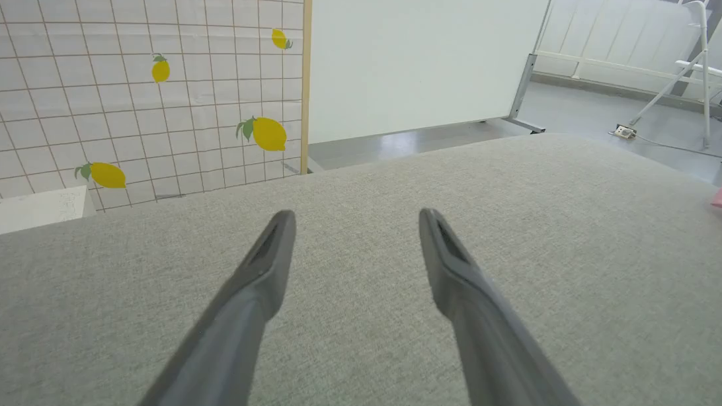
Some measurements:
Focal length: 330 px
(1) Which is closer: the point at (284, 69), the lemon-patterned tiled wall @ (107, 76)?
[A] the lemon-patterned tiled wall @ (107, 76)
[B] the point at (284, 69)
Solution: A
(2) Estimate depth: the white board @ (425, 50).
[A] 56.0 cm
[B] 425.2 cm
[C] 216.4 cm
[D] 110.1 cm
Solution: D
(3) How far from the lemon-patterned tiled wall @ (107, 76) is the white board @ (425, 50)?
[A] 180.8 cm
[B] 92.6 cm
[C] 353.3 cm
Solution: B
